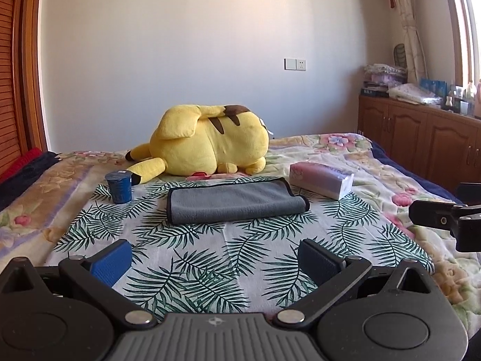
Prompt: Tell me how far into the scene the yellow plush toy sits, measured from the camera. Give it in centimetres. Digits only.
Response: 78

Prompt: Figure out the length of the blue cup. Give it in centimetres. Digits only.
Response: 8

Prompt: Which is farther away in this picture, the blue cup or the palm-leaf cloth?
Response: blue cup

Prompt: I'm wondering how far the tissue pack at (x=322, y=180) is from the palm-leaf cloth at (x=200, y=264). Give it in centimetres. Digits only.
Response: 37

